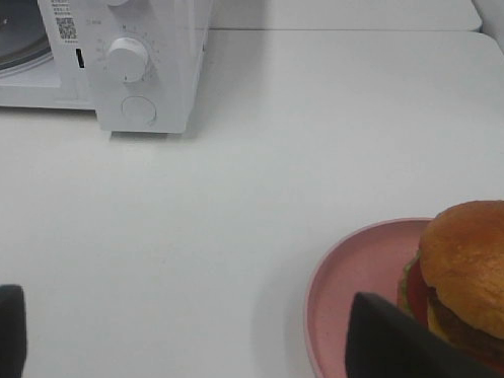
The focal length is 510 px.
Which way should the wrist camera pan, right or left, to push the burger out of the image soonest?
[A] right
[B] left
[B] left

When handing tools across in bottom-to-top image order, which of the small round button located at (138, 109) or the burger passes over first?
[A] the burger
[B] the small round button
[A] the burger

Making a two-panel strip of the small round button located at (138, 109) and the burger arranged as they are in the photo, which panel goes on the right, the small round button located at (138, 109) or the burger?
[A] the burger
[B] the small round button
[A] the burger

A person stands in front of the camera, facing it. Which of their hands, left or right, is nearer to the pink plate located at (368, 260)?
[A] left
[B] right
[A] left

